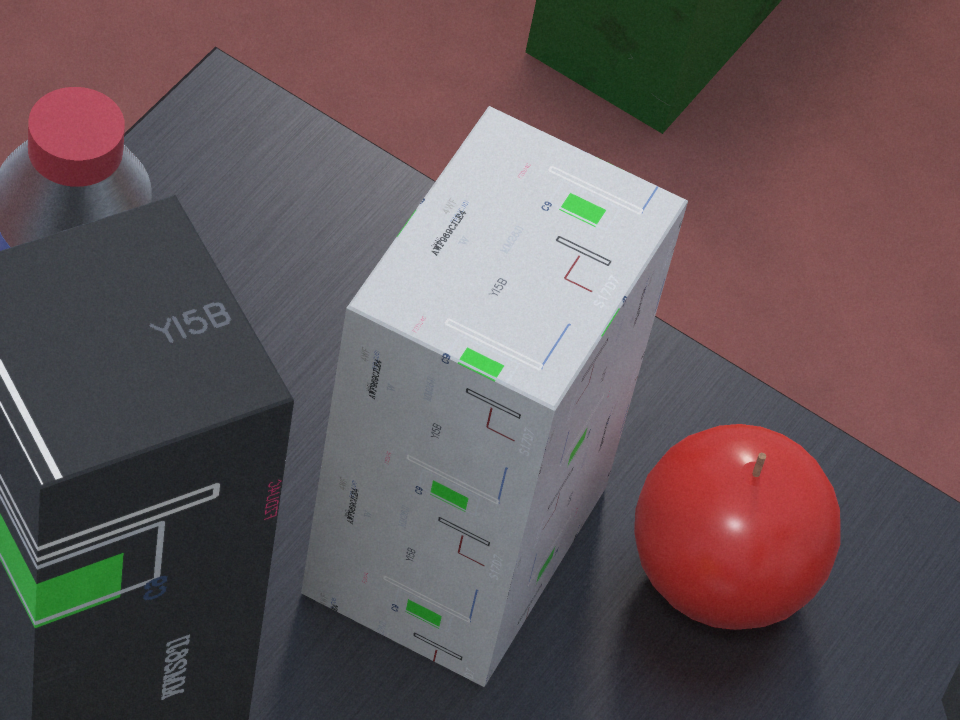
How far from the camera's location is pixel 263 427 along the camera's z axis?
867 mm

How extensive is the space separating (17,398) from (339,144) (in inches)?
13.34

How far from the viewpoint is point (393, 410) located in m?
0.959

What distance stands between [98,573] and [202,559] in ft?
0.113

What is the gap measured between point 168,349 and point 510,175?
0.482ft

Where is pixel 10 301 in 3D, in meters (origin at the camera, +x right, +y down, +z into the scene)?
(-0.125, -0.016, 0.870)

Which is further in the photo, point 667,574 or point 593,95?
point 593,95

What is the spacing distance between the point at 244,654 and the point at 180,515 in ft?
0.310

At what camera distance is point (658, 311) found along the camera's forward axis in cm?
219.1

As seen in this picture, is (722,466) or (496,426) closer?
(496,426)

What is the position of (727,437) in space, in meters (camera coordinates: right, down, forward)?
(0.079, 0.025, 1.045)

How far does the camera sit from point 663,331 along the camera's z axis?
1.140 m

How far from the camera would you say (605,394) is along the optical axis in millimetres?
997

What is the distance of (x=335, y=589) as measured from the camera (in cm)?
104.5

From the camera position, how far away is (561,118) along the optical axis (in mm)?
2281

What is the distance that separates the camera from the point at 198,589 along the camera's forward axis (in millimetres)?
920

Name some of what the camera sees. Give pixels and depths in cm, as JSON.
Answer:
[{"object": "box", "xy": [485, 391], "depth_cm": 93.0}]

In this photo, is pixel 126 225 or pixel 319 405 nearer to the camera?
pixel 126 225
